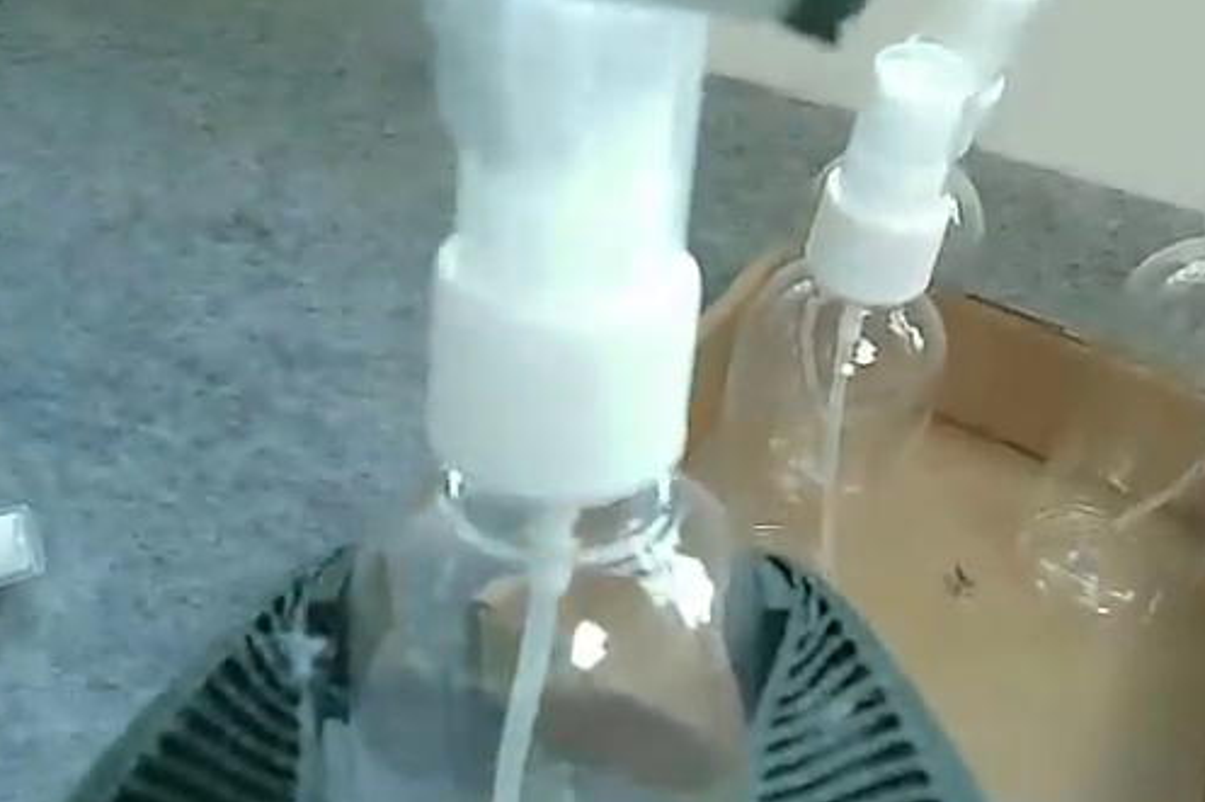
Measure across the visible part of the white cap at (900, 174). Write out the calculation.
True size ~ 1.7 cm
Edges: (845, 156), (944, 189)
Apparent size = sqrt((944 - 845)**2 + (189 - 156)**2) = 104 px
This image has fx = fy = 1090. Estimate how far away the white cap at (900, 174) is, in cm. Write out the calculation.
Depth = focal length * true size / apparent size = 1090 * 1.7 / 104 = 17.8 cm
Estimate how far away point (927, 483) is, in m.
0.303
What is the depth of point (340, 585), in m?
0.109
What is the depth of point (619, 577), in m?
0.099
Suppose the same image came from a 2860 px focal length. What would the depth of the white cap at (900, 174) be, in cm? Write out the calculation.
Depth = focal length * true size / apparent size = 2860 * 1.7 / 104 = 46.8 cm
